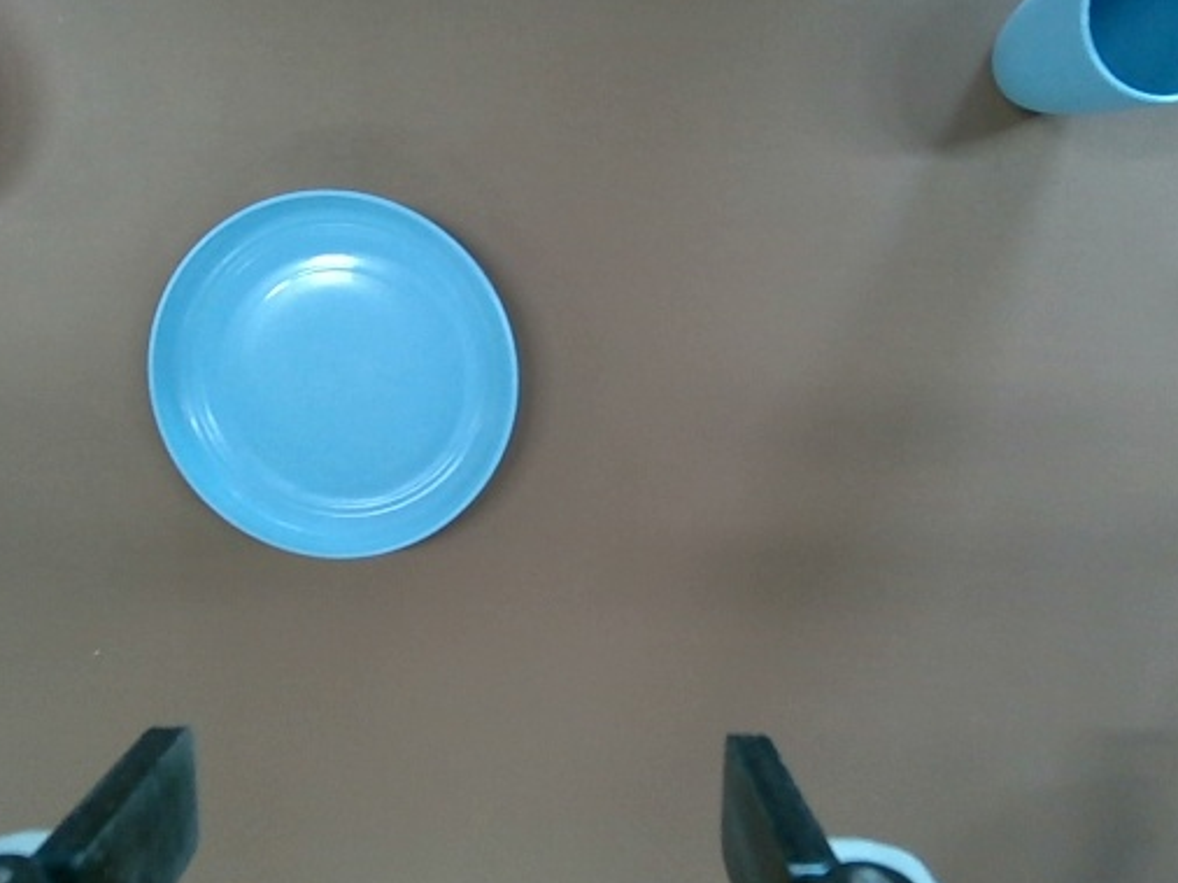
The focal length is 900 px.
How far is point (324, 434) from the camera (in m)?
0.51
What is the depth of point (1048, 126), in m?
0.47
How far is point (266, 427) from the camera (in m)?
0.51
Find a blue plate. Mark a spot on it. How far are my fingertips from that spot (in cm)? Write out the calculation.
Where the fingertips would meet: pixel (468, 756), depth ≈ 16.4 cm
Blue plate: pixel (331, 348), depth ≈ 50.0 cm
Ahead = object depth - fingertip depth = 50.0 - 16.4 = 33.6 cm
Right of the fingertips ≈ -9.8 cm
Down from the fingertips ≈ -10.4 cm
Total distance = √(ahead² + right² + down²) = √(33.6² + (-9.8)² + (-10.4)²) = 36.5 cm
